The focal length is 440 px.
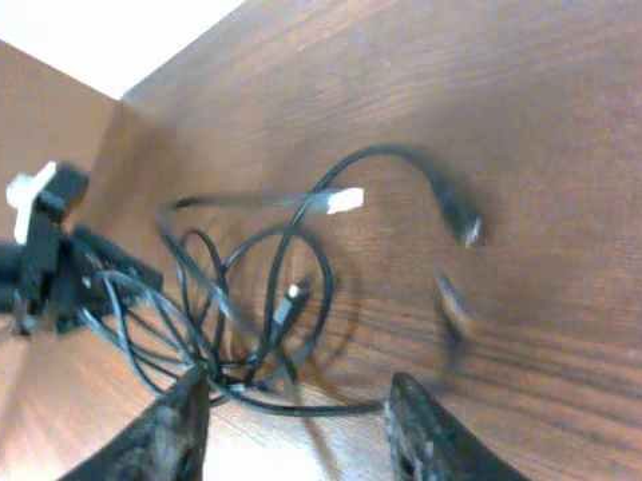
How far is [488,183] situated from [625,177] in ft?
0.196

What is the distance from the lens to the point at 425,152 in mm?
268

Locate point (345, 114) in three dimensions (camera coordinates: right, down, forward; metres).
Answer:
(0.019, -0.098, 0.337)

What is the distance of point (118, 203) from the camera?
2.299 ft

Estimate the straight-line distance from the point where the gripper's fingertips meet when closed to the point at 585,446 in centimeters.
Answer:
13.5

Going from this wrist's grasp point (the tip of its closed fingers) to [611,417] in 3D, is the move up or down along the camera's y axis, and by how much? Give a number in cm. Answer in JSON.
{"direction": "down", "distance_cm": 3.1}

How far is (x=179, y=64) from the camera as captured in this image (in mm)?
690

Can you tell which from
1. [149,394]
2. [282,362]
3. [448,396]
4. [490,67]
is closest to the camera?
[448,396]

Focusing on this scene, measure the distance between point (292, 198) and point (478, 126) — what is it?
0.157 m

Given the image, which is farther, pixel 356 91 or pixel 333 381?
pixel 356 91

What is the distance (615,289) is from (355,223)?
153 millimetres

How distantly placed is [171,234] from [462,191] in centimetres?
36.5

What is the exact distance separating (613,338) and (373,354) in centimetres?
11.7

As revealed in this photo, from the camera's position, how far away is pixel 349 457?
240 millimetres

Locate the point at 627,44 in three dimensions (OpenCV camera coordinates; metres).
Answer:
(0.139, -0.089, 0.202)

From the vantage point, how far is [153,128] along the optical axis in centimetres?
68.8

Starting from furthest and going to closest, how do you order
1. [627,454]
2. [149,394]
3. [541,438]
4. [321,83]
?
[149,394]
[321,83]
[541,438]
[627,454]

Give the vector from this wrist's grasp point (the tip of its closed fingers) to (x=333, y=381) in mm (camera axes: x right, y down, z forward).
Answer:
(12, 51, 170)

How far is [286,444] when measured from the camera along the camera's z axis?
10.88 inches

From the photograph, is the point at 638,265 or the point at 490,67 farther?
the point at 490,67

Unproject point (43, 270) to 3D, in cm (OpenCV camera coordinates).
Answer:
(-19.8, 2.1, 29.9)

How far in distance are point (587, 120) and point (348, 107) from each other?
174mm

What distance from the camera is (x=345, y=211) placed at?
30.3 cm

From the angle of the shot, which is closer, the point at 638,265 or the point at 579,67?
the point at 638,265

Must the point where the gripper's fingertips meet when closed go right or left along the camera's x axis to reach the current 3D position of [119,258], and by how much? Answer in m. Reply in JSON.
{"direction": "left", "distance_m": 0.153}

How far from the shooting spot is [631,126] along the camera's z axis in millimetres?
190

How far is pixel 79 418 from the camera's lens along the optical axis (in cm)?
54.4
